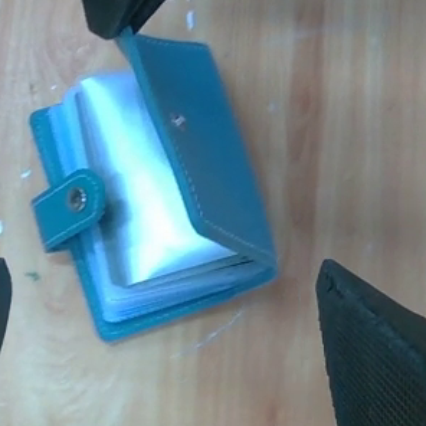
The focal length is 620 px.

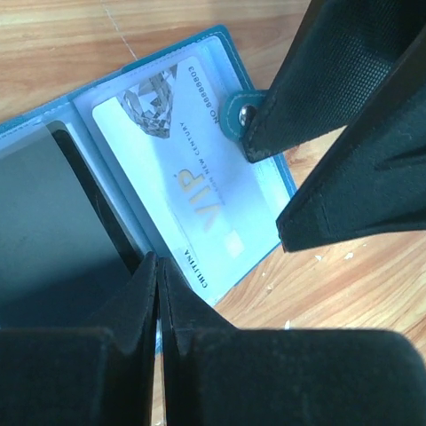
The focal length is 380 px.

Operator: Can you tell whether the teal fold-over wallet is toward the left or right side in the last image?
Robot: Left
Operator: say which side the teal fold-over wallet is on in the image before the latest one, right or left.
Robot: Left
